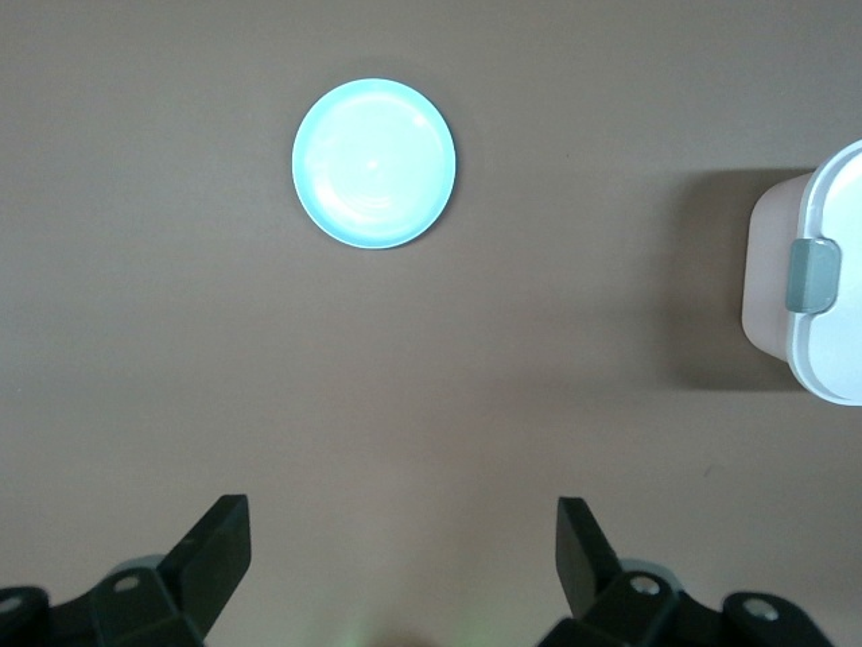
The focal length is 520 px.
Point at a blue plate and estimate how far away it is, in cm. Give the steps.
Position in the image: (372, 147)
Opposite edges: (373, 80), (373, 248)
Size in the image = 248 - 80 = 168 px
Actual size ≈ 18.5 cm
Distance = focal length · actual size / size in the image = 520 · 18.5 / 168 = 57.3 cm
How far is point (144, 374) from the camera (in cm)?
65.7
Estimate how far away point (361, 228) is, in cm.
61.0
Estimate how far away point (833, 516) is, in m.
0.645
